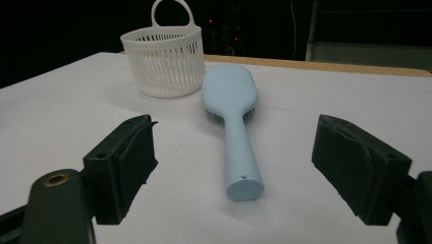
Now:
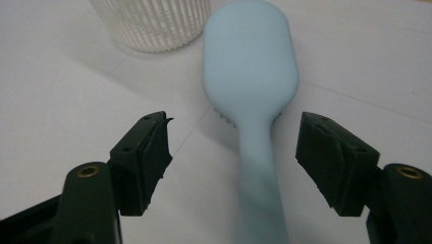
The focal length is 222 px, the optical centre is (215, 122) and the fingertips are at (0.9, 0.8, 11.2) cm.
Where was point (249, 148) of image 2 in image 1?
[230, 123]
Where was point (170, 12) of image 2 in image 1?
[179, 80]
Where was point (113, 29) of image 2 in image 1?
[141, 87]
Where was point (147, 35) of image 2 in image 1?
[163, 89]
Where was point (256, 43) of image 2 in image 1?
[232, 81]
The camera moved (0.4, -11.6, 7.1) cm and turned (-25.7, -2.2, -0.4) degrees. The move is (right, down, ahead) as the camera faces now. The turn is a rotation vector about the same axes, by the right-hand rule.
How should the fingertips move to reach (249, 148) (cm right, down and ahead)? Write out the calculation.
Match in image 1: (230, 123)
Lens distortion: small
With the camera's turn undone = (230, 123) rotated by (25.7, 2.2, 0.4) degrees = (241, 16)
Disparity in y = 16 - 148 = -132 px
Pixels from centre = 16 - 122 = -106 px
Depth = (focal length * move down - pixels from centre * move ahead) / disparity = (222 * (-11.6) - (-106) * 7.1) / (-132) = (-2575.2 - (-752.6)) / (-132) = -1822.6 / (-132) = 13.8 cm
Right of the camera = (x - centre x) * depth / focal length = (249 - 215) * 13.8 / 222 = 2.1 cm
Down from the camera = (y - centre y) * depth / focal length = (148 - 122) * 13.8 / 222 = 1.6 cm
Offset = (right, down, depth) - fingertips = (2.1, 1.6, 13.8) - (0.9, 0.8, 11.2) = (1.2, 0.8, 2.6) cm
Would the fingertips close on that exact spot? no
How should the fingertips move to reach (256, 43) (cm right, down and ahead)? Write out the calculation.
Match in image 1: (232, 81)
Lens distortion: small
With the camera's turn undone = (232, 81) rotated by (25.7, 2.2, 0.4) degrees = (246, -41)
Disparity in y = -41 - 43 = -84 px
Pixels from centre = -41 - 122 = -163 px
Depth = (focal length * move down - pixels from centre * move ahead) / disparity = (222 * (-11.6) - (-163) * 7.1) / (-84) = (-2575.2 - (-1157.3)) / (-84) = -1417.9 / (-84) = 16.9 cm
Right of the camera = (x - centre x) * depth / focal length = (256 - 215) * 16.9 / 222 = 3.1 cm
Down from the camera = (y - centre y) * depth / focal length = (43 - 122) * 16.9 / 222 = -6.0 cm
Offset = (right, down, depth) - fingertips = (3.1, -6.0, 16.9) - (0.9, 0.8, 11.2) = (2.2, -6.8, 5.7) cm
Would the fingertips close on that exact spot? no
